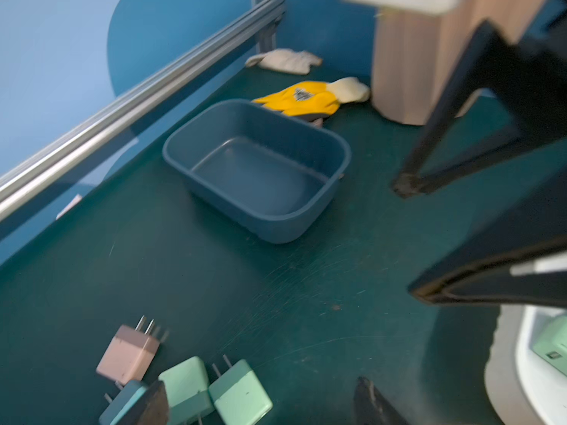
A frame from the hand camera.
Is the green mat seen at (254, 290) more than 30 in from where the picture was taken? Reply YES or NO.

NO

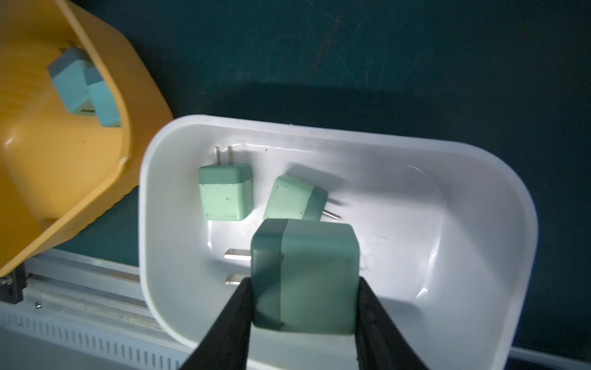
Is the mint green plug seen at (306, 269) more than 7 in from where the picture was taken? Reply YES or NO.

NO

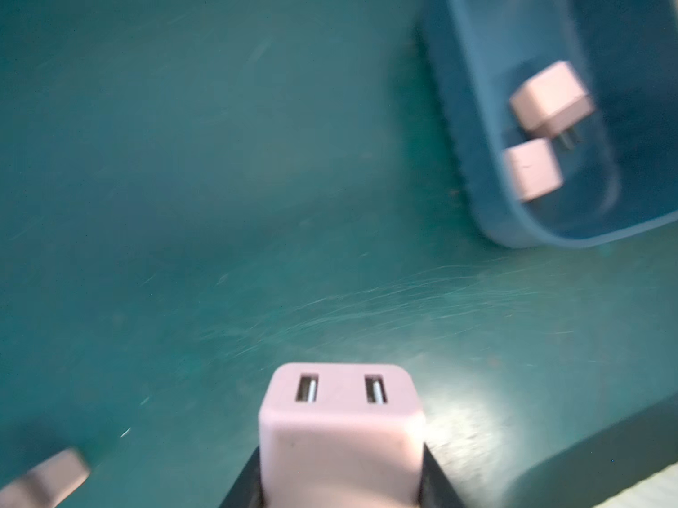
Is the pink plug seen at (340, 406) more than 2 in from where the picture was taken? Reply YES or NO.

YES

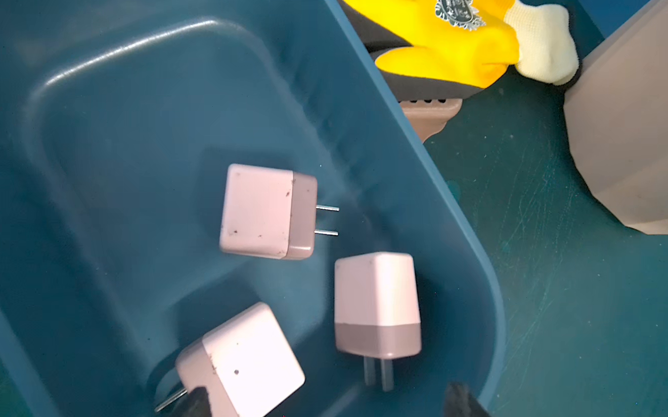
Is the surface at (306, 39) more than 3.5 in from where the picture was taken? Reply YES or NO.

YES

